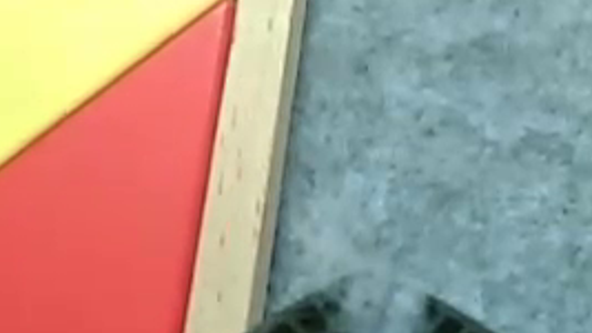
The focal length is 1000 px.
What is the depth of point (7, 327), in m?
0.148
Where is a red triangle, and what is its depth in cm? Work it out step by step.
Position in the image: (45, 287)
Endpoints: (41, 138), (182, 324)
Apparent size = sqrt((182 - 41)^2 + (324 - 138)^2) = 233 px
Physical size: about 3.8 cm
Depth = focal length * physical size / apparent size = 1000 * 3.8 / 233 = 16.3 cm
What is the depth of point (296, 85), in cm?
16.9
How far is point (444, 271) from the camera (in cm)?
15.7
